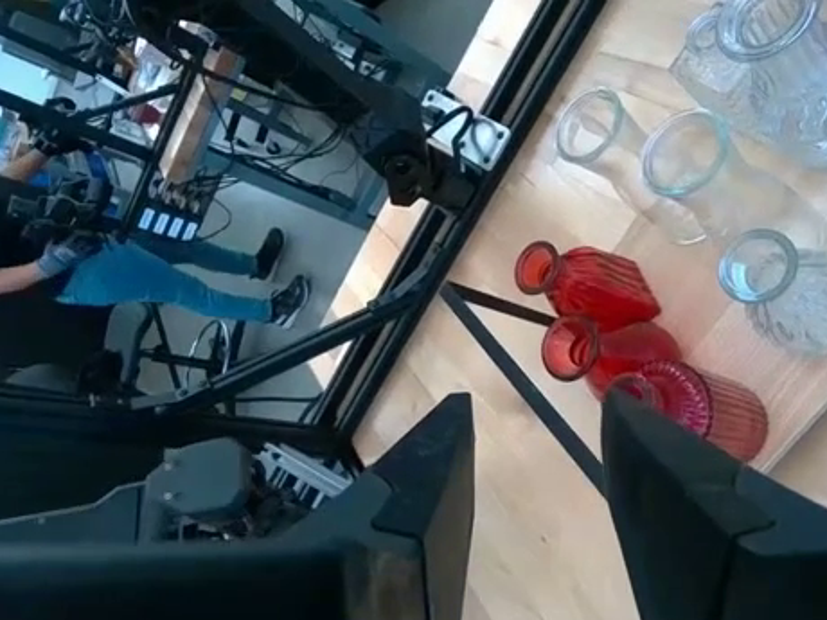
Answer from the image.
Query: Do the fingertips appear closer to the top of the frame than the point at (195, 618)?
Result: yes
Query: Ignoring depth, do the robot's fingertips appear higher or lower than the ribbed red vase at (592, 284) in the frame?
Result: lower
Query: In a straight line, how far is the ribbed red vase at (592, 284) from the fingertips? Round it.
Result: about 0.30 metres
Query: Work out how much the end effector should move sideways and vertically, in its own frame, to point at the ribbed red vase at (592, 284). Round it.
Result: right by 0.07 metres; down by 0.06 metres
